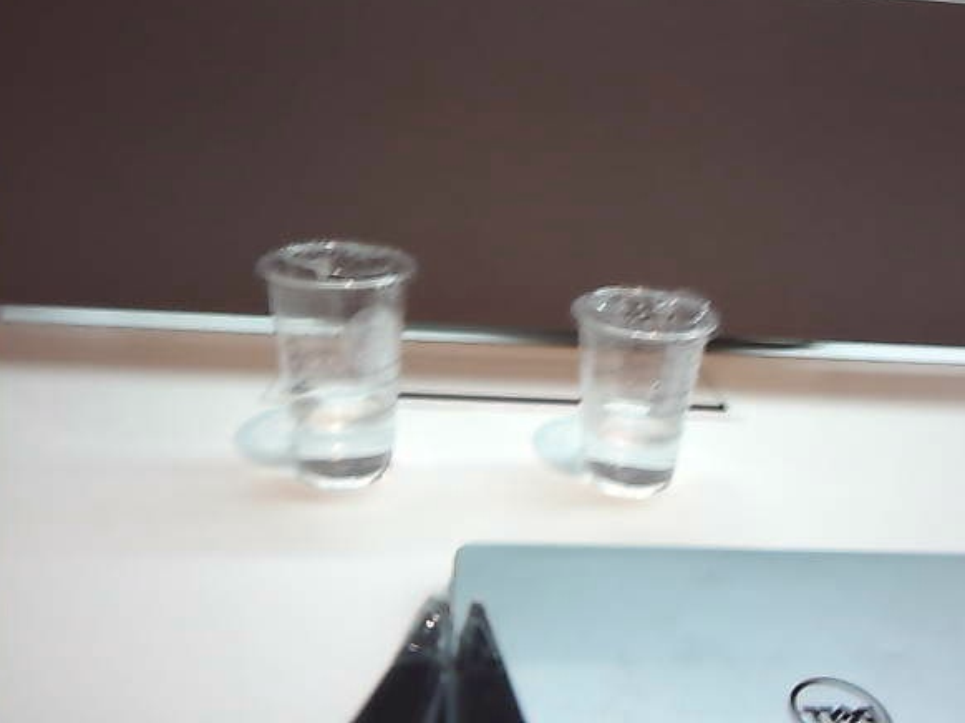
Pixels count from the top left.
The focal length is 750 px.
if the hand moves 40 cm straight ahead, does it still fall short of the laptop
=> No
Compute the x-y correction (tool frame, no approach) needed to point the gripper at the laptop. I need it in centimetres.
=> Roughly 9.1 cm to the right and 22.3 cm down.
